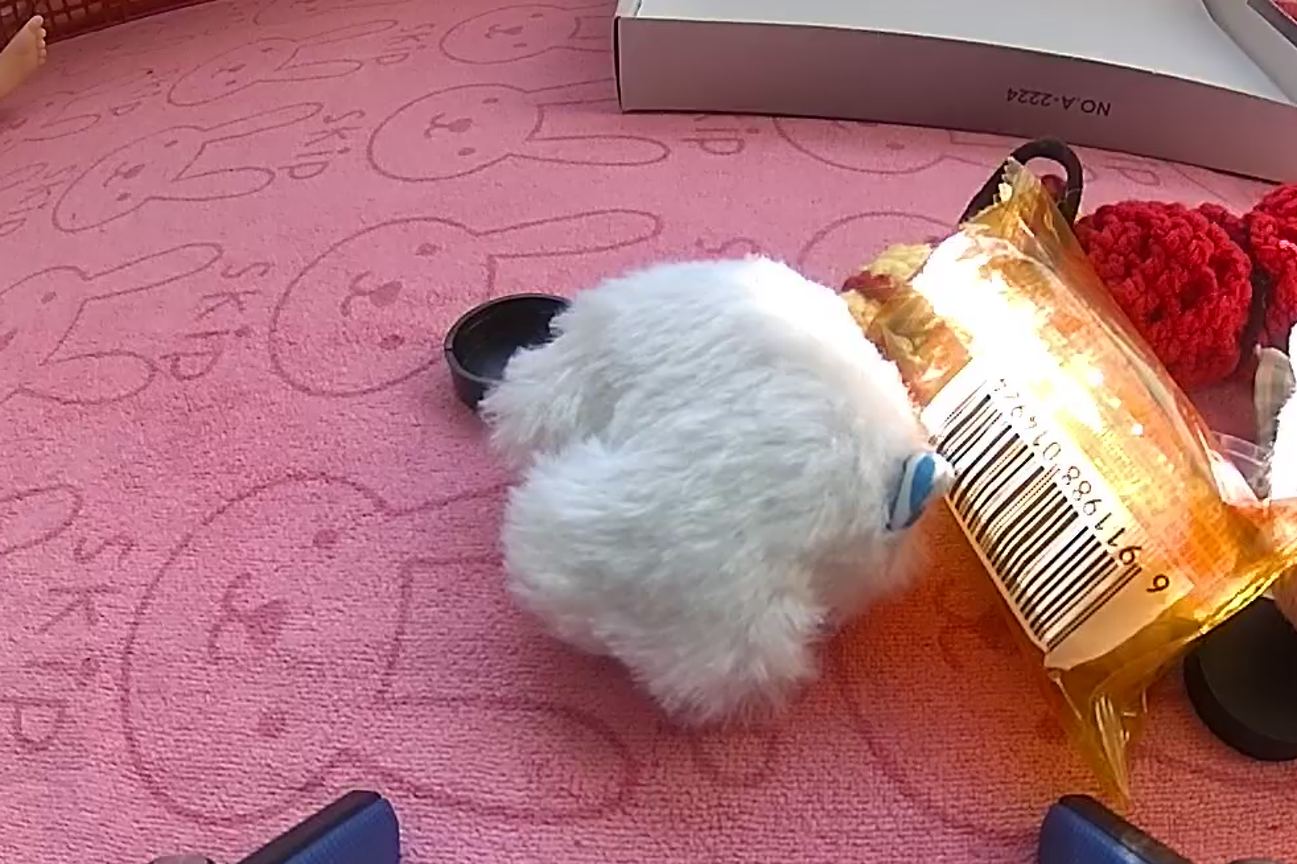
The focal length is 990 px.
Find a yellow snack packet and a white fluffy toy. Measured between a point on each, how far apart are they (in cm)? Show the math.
Yellow snack packet: pixel (1115, 530), depth: about 14.1 cm
White fluffy toy: pixel (725, 459), depth: about 15.2 cm
Gap across the image: about 6.0 cm
Depth gap = 15.2 - 14.1 = 1.1 cm
Total distance = sqrt(gap across the image^2 + depth gap^2) = sqrt(6.0^2 + 1.1^2) = 6.1 cm
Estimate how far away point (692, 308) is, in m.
0.169
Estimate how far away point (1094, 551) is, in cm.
14.2
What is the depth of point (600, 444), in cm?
16.5
